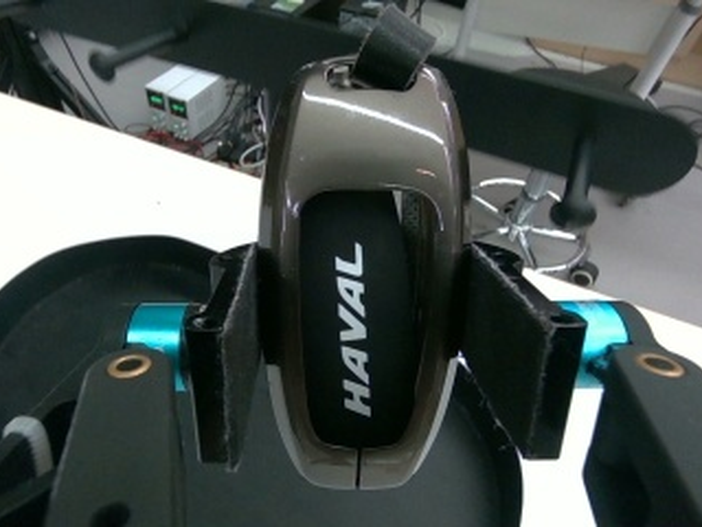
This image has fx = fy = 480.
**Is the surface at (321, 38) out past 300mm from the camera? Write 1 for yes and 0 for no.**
0

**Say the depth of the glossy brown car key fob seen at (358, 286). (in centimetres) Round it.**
about 8cm

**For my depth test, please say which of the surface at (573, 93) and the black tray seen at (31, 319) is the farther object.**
the black tray seen at (31, 319)

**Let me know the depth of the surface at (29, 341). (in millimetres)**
about 270mm

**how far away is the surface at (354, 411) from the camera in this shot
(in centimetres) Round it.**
about 9cm

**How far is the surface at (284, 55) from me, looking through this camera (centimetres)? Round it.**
about 15cm

